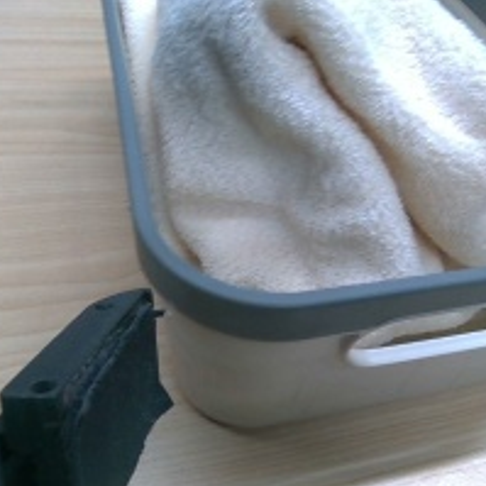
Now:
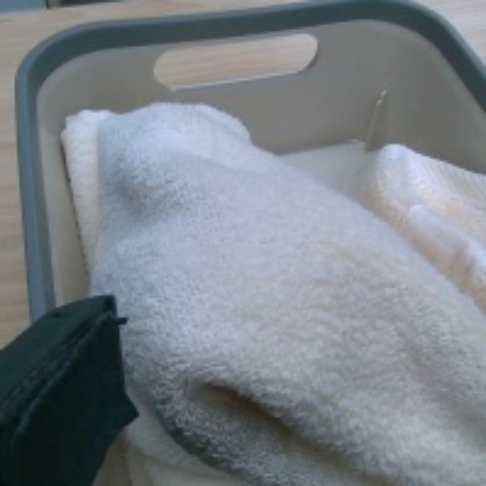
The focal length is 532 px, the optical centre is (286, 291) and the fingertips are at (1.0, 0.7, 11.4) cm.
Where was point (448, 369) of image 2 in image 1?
[446, 62]
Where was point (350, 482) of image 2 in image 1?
[367, 141]
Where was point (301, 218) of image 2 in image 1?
out of view
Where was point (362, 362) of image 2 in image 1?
[384, 40]
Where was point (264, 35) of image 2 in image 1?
out of view
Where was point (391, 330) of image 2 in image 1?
[405, 34]
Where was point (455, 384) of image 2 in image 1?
[452, 73]
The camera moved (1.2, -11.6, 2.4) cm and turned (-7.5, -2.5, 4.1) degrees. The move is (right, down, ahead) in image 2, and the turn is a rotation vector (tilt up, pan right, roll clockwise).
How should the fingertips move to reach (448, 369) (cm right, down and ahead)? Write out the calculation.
Match in image 1: (446, 62)
Lens distortion: small
Corrected for the turn = (446, 62) rotated by (7.5, 2.5, -4.1) degrees = (463, -43)
Parallax in y = -43 - 369 = -412 px
Pixels from centre = -43 - 291 = -334 px
Depth = (focal length * move down - pixels from centre * move ahead) / parallax = (532 * (-11.6) - (-334) * 2.4) / (-412) = (-6171.2 - (-801.6)) / (-412) = -5369.6 / (-412) = 13.0 cm
Right of the camera = (x - centre x) * depth / focal length = (448 - 286) * 13.0 / 532 = 4.0 cm
Down from the camera = (y - centre y) * depth / focal length = (369 - 291) * 13.0 / 532 = 1.9 cm
Offset = (right, down, depth) - fingertips = (4.0, 1.9, 13.0) - (1.0, 0.7, 11.4) = (3.0, 1.2, 1.6) cm
Between the fingers? maybe
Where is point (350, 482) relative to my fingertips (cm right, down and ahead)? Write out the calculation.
Match in image 1: (367, 141)
Lens distortion: small
Corrected for the turn = (367, 141) rotated by (7.5, 2.5, -4.1) degrees = (381, 54)
Parallax in y = 54 - 482 = -428 px
Pixels from centre = 54 - 291 = -237 px
Depth = (focal length * move down - pixels from centre * move ahead) / parallax = (532 * (-11.6) - (-237) * 2.4) / (-428) = (-6171.2 - (-568.8)) / (-428) = -5602.4 / (-428) = 13.1 cm
Right of the camera = (x - centre x) * depth / focal length = (350 - 286) * 13.1 / 532 = 1.6 cm
Down from the camera = (y - centre y) * depth / focal length = (482 - 291) * 13.1 / 532 = 4.7 cm
Offset = (right, down, depth) - fingertips = (1.6, 4.7, 13.1) - (1.0, 0.7, 11.4) = (0.6, 4.0, 1.7) cm
Between the fingers? no
